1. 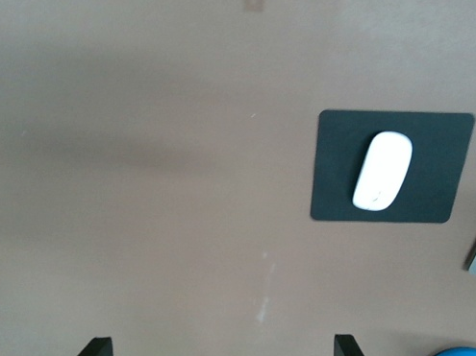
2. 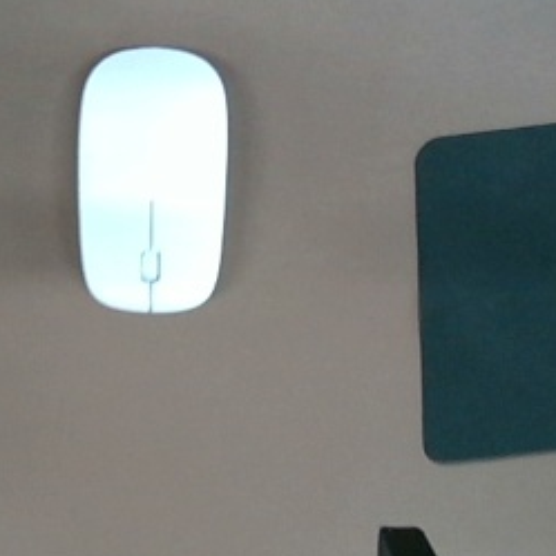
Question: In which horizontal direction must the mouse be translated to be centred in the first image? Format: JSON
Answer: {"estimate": "left"}

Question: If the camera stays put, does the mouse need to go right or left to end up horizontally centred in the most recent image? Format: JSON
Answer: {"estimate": "right"}

